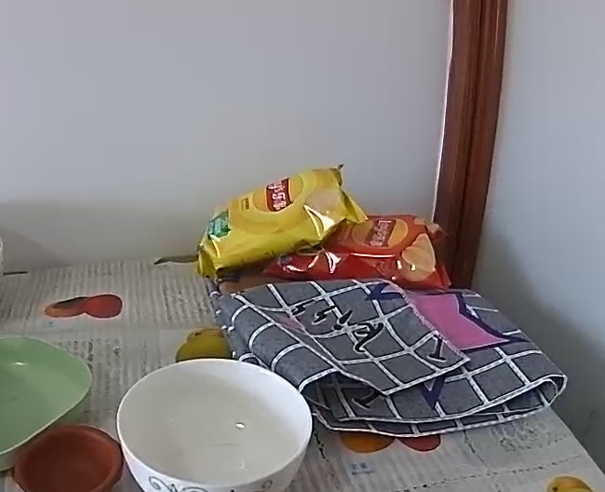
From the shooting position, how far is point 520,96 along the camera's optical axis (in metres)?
0.696

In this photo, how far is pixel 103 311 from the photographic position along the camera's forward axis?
57.2 centimetres

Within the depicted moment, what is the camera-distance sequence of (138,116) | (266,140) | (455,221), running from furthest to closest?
(455,221)
(266,140)
(138,116)

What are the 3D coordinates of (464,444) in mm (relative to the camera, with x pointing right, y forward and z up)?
(133, 426, -151)

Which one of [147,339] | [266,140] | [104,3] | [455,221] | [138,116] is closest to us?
[147,339]

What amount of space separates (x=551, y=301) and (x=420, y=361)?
0.276 metres

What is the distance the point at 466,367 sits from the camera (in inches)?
18.89

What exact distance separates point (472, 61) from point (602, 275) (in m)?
0.329

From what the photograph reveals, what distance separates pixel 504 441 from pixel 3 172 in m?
0.617

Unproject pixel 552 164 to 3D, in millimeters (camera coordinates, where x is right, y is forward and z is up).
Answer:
(303, 653, 113)

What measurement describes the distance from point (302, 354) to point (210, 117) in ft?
1.274

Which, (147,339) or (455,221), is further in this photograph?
(455,221)

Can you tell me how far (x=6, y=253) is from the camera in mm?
659

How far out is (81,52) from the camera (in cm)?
62.1

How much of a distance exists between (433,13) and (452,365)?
1.648 ft

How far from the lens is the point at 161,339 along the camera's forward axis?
0.527 m

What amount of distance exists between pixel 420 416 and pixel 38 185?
0.513 meters

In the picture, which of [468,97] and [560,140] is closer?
[560,140]

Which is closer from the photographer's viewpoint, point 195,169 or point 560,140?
point 560,140

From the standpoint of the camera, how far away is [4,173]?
632 mm

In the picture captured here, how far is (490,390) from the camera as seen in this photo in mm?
445

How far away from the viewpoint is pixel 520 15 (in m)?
0.672

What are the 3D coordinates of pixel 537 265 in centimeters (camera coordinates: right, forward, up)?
(29.6, 68.7, -1.0)
